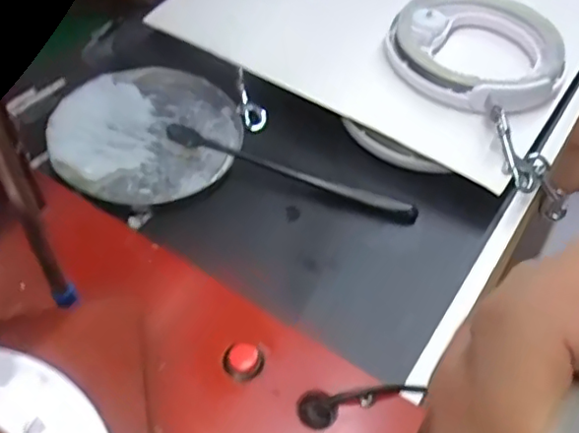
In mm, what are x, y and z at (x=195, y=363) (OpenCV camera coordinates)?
(-42, 66, 267)

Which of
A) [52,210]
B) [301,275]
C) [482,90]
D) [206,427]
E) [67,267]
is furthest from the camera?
[482,90]

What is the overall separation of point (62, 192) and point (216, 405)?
0.151 meters

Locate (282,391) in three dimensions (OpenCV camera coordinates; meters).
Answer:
(-0.003, 0.078, 0.265)

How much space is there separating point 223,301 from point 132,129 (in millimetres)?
184

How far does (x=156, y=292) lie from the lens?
28.4cm

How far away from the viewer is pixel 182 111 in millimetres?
436

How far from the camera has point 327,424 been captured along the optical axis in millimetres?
260

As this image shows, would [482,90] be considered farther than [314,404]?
Yes

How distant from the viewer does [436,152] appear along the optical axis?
2.832 feet

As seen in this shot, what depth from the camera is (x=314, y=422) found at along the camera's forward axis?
0.260m

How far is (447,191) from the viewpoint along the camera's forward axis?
393 mm

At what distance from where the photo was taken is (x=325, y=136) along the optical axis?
43.1 cm

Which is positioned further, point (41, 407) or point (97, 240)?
point (97, 240)

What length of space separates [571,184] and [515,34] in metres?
0.535

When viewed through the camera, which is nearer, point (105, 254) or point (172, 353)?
point (172, 353)

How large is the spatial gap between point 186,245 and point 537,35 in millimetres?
312

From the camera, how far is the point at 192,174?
0.399 metres

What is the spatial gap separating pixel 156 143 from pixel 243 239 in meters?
0.097

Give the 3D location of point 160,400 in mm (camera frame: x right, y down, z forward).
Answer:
(-56, 79, 256)

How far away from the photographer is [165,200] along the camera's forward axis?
15.17 inches

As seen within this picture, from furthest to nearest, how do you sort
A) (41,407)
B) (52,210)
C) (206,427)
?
(52,210) > (206,427) > (41,407)

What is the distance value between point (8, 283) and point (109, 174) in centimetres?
12.0
